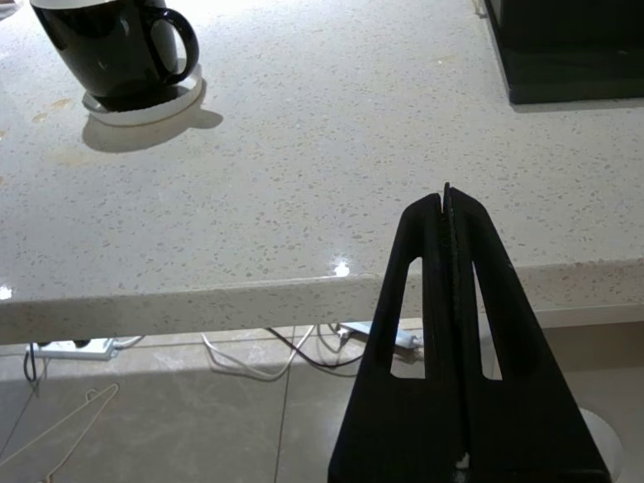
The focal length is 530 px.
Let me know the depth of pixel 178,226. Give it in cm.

About 33.8 cm.

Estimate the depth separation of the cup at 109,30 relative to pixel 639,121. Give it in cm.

About 6.1 cm.

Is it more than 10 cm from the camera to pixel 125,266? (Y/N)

Y.

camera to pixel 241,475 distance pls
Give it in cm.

About 113.7 cm.

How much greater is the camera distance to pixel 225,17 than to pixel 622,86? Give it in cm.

About 17.3 cm.

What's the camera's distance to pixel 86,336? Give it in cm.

About 32.7 cm.

